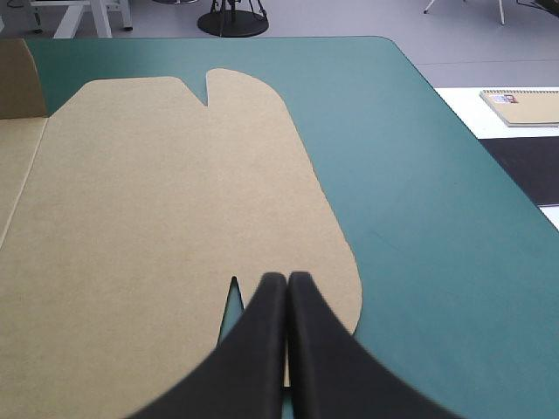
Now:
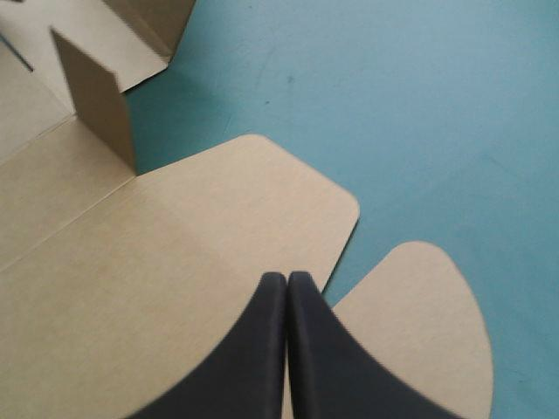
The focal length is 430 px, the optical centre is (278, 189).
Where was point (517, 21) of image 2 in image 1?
[393, 126]
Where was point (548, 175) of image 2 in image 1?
[417, 246]
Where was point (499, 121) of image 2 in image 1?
[379, 203]
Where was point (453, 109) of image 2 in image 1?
[344, 192]
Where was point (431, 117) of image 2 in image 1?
[325, 197]
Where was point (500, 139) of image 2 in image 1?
[381, 216]
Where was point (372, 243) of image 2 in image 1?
hidden
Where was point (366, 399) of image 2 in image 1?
on the gripper
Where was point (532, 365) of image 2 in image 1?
hidden
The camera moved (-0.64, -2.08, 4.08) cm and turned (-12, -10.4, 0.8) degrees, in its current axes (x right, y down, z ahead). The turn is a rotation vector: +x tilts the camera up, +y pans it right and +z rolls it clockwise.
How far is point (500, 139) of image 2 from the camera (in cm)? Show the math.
Same point in image 1: (381, 216)
Lens distortion: small
Corrected for the turn = (381, 216) rotated by (12, 10.4, -0.8) degrees = (470, 122)
Parallax in x = 470 − 500 = -30 px
Pixels from centre = 470 − 278 = 192 px
Depth = (focal length × move right − pixels from centre × move ahead) / parallax = (430 × (-0.64) − 192 × 4.08) / (-30) = (-275.2 − 783.36) / (-30) = -1058.56 / (-30) = 35.3 cm
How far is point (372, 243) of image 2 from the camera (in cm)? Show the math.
Same point in image 1: hidden, so can't triangulate
Estimated depth ≈ 29.4 cm
